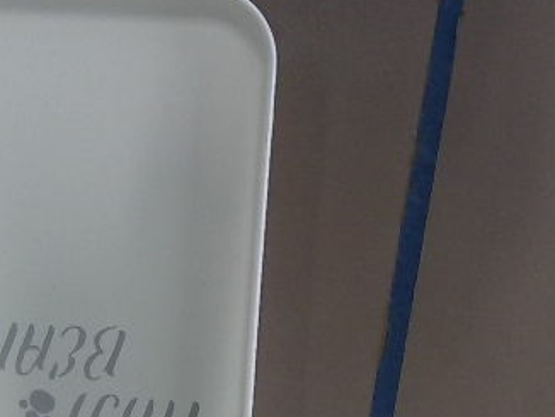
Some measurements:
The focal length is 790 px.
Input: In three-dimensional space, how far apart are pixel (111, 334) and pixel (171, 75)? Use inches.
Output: They're about 5 inches apart.
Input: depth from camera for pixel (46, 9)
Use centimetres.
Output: 35 centimetres from the camera.
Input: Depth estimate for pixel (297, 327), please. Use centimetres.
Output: Pixel (297, 327) sits about 34 centimetres away.
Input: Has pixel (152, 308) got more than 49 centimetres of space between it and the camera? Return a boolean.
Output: False
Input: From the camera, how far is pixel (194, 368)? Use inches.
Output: I'd estimate 13 inches.
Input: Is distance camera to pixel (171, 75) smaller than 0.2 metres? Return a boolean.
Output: False
